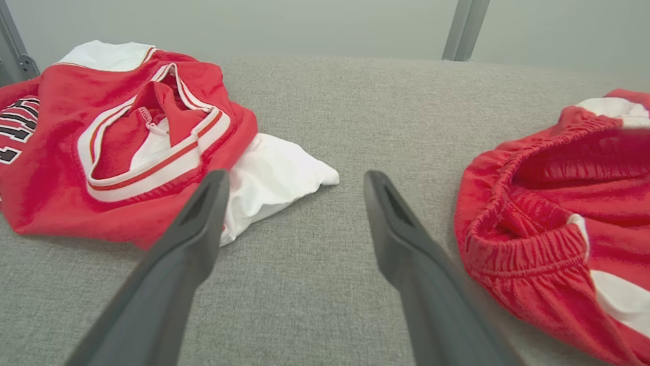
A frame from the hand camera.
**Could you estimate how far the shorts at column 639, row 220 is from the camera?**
20.9 cm from the camera.

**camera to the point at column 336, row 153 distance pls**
Roughly 25.6 cm from the viewpoint.

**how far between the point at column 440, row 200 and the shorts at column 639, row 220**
Looks like 10.8 cm.

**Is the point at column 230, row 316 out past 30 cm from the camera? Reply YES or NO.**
NO

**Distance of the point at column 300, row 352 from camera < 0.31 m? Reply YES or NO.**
YES

